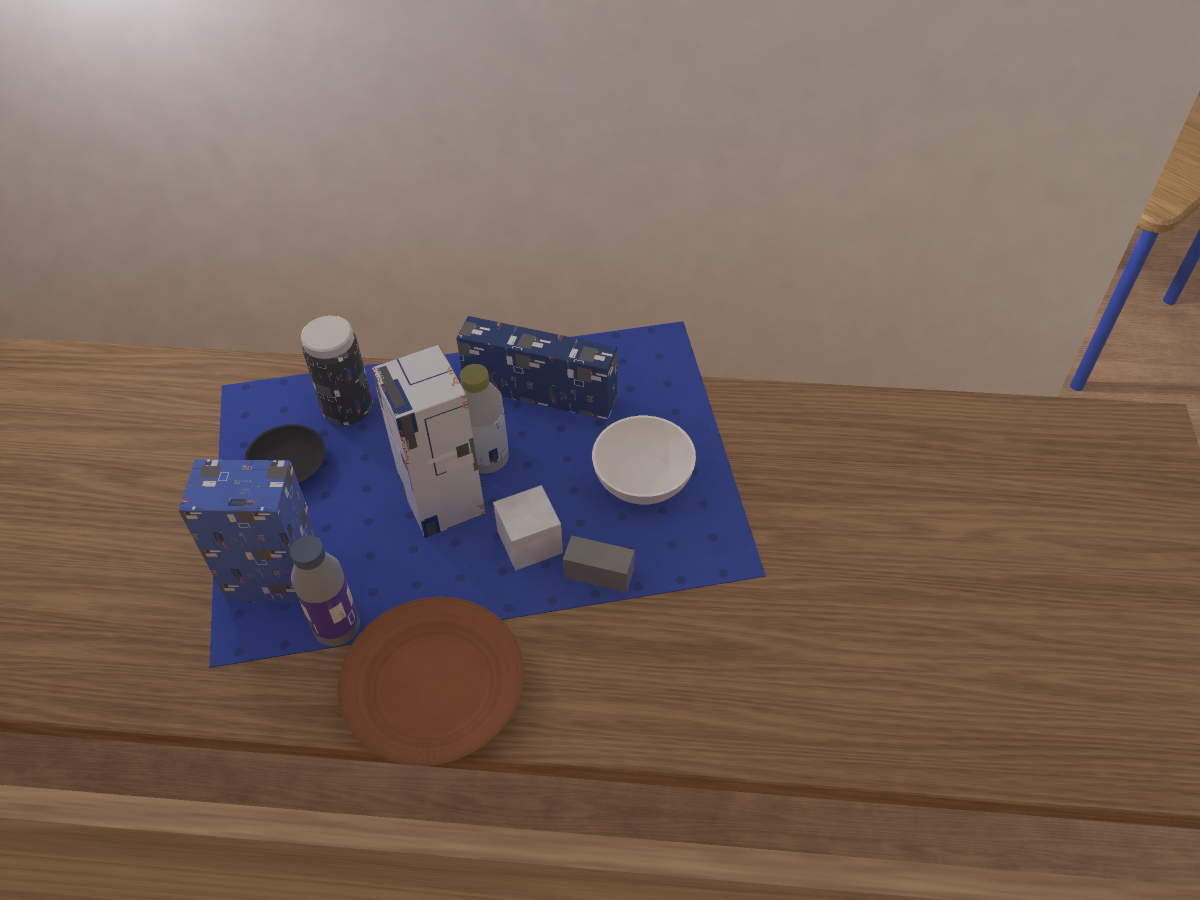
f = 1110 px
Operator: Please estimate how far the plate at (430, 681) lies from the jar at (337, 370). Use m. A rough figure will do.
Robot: 0.4
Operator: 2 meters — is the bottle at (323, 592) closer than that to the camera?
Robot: yep
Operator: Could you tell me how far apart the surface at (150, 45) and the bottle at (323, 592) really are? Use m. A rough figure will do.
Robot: 0.8
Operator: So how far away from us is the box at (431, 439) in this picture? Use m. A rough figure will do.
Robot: 1.1
